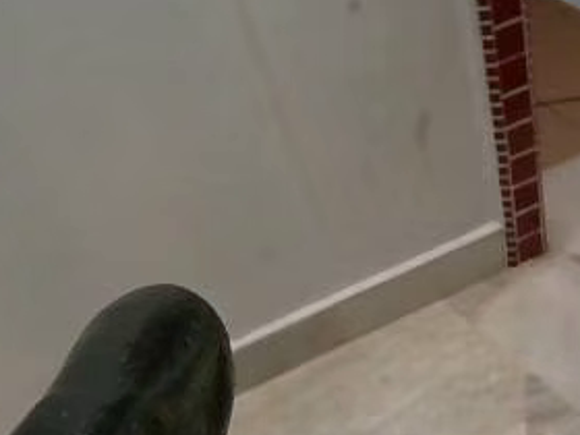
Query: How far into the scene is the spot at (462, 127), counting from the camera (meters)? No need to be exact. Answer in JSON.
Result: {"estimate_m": 1.20}
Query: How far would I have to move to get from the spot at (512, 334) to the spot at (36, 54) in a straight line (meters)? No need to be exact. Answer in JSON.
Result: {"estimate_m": 0.71}
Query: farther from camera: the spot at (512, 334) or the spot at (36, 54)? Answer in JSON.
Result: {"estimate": "spot at (512, 334)"}
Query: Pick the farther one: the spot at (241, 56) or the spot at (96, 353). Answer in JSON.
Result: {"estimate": "spot at (241, 56)"}
